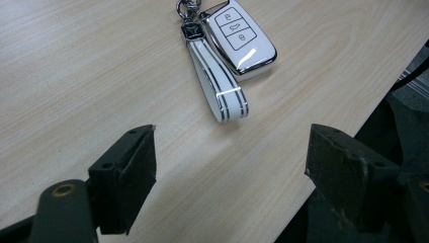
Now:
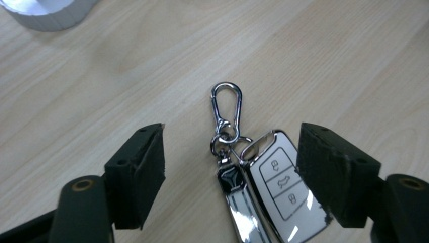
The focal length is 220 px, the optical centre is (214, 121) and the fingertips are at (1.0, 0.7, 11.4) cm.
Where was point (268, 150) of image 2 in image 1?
[222, 8]
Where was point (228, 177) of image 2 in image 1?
[190, 29]
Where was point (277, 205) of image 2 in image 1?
[229, 40]
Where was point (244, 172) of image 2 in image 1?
[203, 25]
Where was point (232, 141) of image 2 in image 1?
[194, 6]
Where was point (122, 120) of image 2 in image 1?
out of view
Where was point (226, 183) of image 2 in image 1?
[188, 32]
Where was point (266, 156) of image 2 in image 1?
[220, 12]
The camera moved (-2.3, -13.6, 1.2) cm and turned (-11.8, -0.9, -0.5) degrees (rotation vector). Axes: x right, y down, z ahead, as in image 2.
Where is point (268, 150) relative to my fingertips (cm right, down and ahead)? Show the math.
Same point in image 1: (222, 8)
Lens distortion: small
Without the rotation = (222, 8) rotated by (11.8, 0.9, 0.5) degrees = (228, -57)
Disparity in y = -57 - 150 = -207 px
Pixels from centre = -57 - 121 = -178 px
Depth = (focal length × move down - pixels from centre × move ahead) / disparity = (220 × (-13.6) - (-178) × 1.2) / (-207) = (-2992 - (-213.6)) / (-207) = -2778.4 / (-207) = 13.4 cm
Right of the camera = (x - centre x) × depth / focal length = (268 - 214) × 13.4 / 220 = 3.3 cm
Down from the camera = (y - centre y) × depth / focal length = (150 - 121) × 13.4 / 220 = 1.8 cm
Offset = (right, down, depth) - fingertips = (3.3, 1.8, 13.4) - (1.0, 0.7, 11.4) = (2.3, 1.1, 2.0) cm
Is that point where the fingertips would close? no
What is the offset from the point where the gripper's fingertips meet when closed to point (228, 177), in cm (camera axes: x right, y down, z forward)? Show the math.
Same point in image 1: (190, 29)
Lens distortion: small
Without the rotation = (190, 29) rotated by (11.8, 0.9, 0.5) degrees = (192, -30)
Disparity in y = -30 - 177 = -207 px
Pixels from centre = -30 - 121 = -151 px
Depth = (focal length × move down - pixels from centre × move ahead) / disparity = (220 × (-13.6) - (-151) × 1.2) / (-207) = (-2992 - (-181.2)) / (-207) = -2810.8 / (-207) = 13.6 cm
Right of the camera = (x - centre x) × depth / focal length = (228 - 214) × 13.6 / 220 = 0.9 cm
Down from the camera = (y - centre y) × depth / focal length = (177 - 121) × 13.6 / 220 = 3.5 cm
Offset = (right, down, depth) - fingertips = (0.9, 3.5, 13.6) - (1.0, 0.7, 11.4) = (-0.1, 2.8, 2.2) cm
Is that point where the fingertips would close? no
